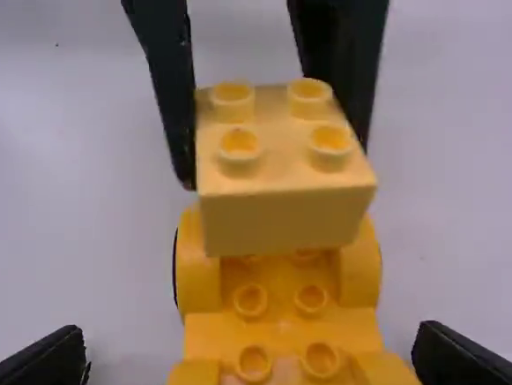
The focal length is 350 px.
- Side offset from my fingertips to the pale yellow brick at (278, 167)? [centimeters]
- Roughly 0.5 centimeters right for the pale yellow brick at (278, 167).
- Vertically, in the tool's frame, how far is it from the tool tip's line to the pale yellow brick at (278, 167)? [centimeters]
- A correction of 5.3 centimeters up.
